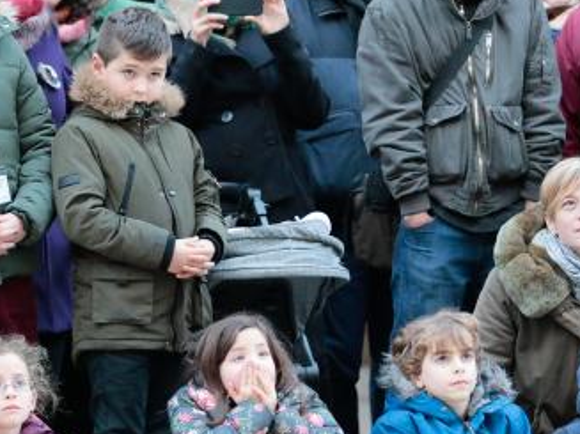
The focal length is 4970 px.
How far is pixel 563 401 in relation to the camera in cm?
1634

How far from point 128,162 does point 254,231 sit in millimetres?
496

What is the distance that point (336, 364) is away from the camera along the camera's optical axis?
17667 mm

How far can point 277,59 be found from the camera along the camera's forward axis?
16.7 m

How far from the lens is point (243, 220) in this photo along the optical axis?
1658 centimetres

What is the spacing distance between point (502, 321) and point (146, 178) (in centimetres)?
144

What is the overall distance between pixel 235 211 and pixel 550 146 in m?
1.13

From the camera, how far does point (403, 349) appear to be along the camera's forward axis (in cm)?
1562

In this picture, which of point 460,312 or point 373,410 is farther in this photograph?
point 373,410

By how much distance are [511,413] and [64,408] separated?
5.33 feet

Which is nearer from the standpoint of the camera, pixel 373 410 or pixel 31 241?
pixel 31 241

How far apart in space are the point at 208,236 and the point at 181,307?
279mm

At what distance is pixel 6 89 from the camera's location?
1549 centimetres

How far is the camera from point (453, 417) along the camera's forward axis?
15.4m

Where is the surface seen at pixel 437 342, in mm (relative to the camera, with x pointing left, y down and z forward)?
(-454, 388, 15353)

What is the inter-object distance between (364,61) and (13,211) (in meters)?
2.10

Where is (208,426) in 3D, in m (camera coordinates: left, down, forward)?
(0.24, 0.62, 14.76)

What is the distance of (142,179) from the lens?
1566 cm

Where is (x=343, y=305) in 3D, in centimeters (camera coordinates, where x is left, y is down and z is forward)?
(-19, 31, 1765)

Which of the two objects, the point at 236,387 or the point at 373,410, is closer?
the point at 236,387

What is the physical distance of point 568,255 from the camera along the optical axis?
16.3 m
